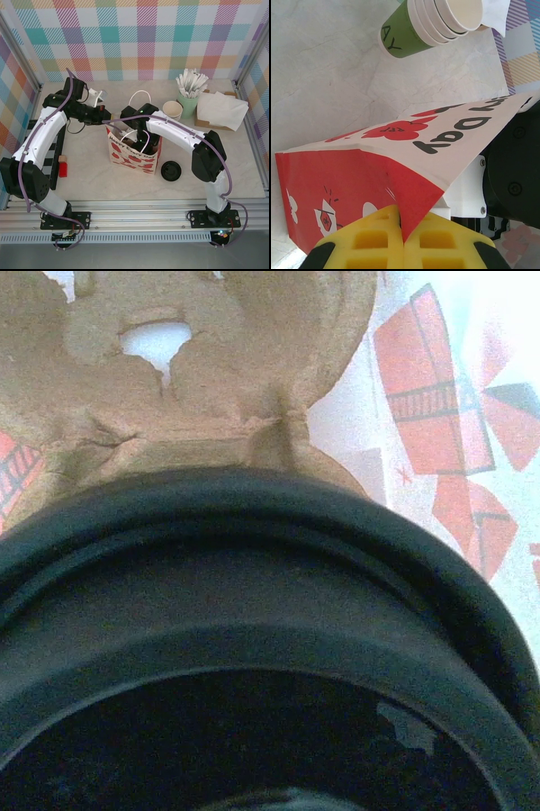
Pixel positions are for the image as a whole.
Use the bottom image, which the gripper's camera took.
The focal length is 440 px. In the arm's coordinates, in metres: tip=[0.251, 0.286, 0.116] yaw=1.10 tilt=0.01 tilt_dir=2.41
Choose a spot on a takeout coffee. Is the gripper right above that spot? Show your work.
Takeout coffee: at (208, 643)
Going straight down, the gripper lands at: (217, 520)
Error right in the image ~ -0.001 m
Error up in the image ~ 0.029 m (as if seen from straight overhead; perspective puts the point's pixel below the landing spot)
Image right, in the arm's axes = (cos(yaw), sin(yaw)) = (cos(1.10), sin(1.10)) = (0.454, 0.891)
Image up, in the arm's axes = (-sin(yaw), cos(yaw)) = (-0.891, 0.454)
Move = error right * image right + error up * image up = -0.001 * (0.454, 0.891) + 0.029 * (-0.891, 0.454) = (-0.026, 0.012) m
Target = tip + move = (0.251, 0.286) + (-0.026, 0.012) = (0.225, 0.298) m
Length of the move = sqrt((-0.026)**2 + 0.012**2) = 0.029 m
Lined up (within 0.02 m)? 0.029 >= 0.02, so no
